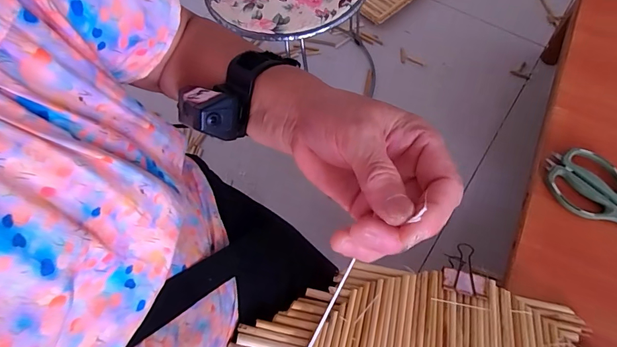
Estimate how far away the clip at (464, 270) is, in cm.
45.2
